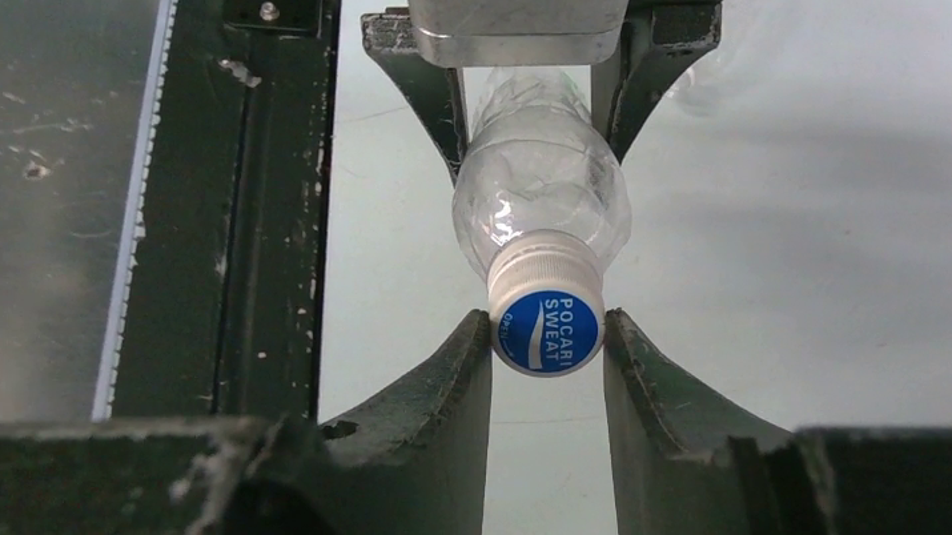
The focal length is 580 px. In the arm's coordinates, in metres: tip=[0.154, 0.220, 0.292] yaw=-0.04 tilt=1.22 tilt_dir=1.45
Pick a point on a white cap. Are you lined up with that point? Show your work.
White cap: at (543, 278)
Where the gripper would land if it went straight down: (547, 322)
Gap right in the picture ≈ -0.004 m
Gap up in the picture ≈ 0.007 m
Picture right, in the arm's axes = (cos(yaw), sin(yaw)) = (cos(-0.04), sin(-0.04)) = (0.999, -0.040)
Picture up, in the arm's axes = (-sin(yaw), cos(yaw)) = (0.040, 0.999)
Move = gap right · picture right + gap up · picture up = -0.004 · (0.999, -0.040) + 0.007 · (0.040, 0.999) = (-0.004, 0.007) m
Goal = tip + move = (0.154, 0.220) + (-0.004, 0.007) = (0.150, 0.227) m
Length of the move = √((-0.004)² + 0.007²) = 0.008 m
Lined up (within 0.02 m)? 0.008 < 0.02, so yes
